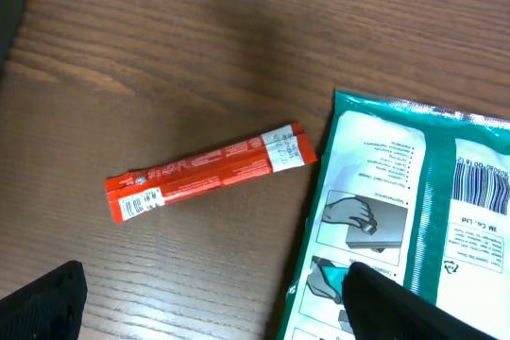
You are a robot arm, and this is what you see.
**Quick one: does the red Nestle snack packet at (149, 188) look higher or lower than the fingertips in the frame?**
higher

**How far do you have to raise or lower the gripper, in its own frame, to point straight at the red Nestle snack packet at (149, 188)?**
down 1.6 inches

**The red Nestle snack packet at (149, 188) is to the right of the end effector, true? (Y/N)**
N

